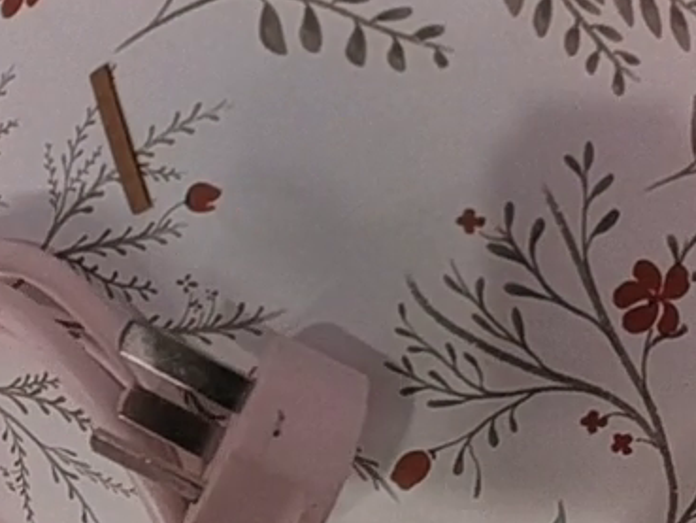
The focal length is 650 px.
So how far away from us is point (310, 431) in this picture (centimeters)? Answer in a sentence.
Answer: Point (310, 431) is at a depth of 8.6 cm.
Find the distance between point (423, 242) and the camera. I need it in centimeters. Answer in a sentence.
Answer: The camera is separated from point (423, 242) by 10.5 cm.
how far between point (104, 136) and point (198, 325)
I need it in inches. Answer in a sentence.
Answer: The segment joining point (104, 136) and point (198, 325) has a length of 1.6 in.
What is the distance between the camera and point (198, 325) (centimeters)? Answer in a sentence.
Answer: Along the camera's viewing axis, point (198, 325) is 11.7 cm out.
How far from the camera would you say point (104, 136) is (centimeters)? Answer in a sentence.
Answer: In this image, the depth of point (104, 136) is roughly 11.9 cm.
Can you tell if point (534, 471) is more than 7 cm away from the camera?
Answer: Yes
